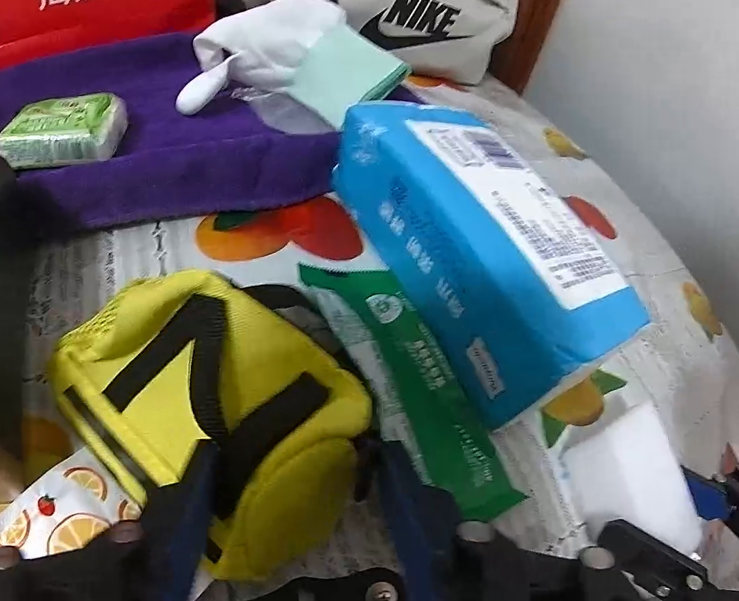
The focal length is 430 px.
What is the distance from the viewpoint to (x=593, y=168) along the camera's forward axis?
43.1cm

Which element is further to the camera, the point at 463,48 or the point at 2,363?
the point at 463,48

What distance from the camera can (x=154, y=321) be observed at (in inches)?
4.86

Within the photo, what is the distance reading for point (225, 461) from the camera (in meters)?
0.100

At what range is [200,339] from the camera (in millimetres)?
122

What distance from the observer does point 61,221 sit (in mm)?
153

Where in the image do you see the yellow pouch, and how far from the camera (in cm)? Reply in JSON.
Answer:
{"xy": [209, 408], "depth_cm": 10.9}

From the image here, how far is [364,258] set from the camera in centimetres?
21.0

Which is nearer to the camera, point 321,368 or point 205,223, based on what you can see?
point 321,368

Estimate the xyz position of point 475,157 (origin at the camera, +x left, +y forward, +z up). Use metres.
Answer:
(-0.051, 0.188, 0.067)

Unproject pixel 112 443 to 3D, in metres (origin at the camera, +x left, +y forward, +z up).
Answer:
(0.075, 0.103, -0.041)

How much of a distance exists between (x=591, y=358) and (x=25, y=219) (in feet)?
0.751

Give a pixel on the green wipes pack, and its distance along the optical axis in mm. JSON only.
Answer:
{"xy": [410, 388], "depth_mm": 163}

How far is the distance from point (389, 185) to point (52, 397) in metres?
0.165

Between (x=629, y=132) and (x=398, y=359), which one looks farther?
(x=629, y=132)

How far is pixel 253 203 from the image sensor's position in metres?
0.202

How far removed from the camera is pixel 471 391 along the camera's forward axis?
0.550 feet

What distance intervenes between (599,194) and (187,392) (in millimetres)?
416

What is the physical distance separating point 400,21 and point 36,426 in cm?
44.7
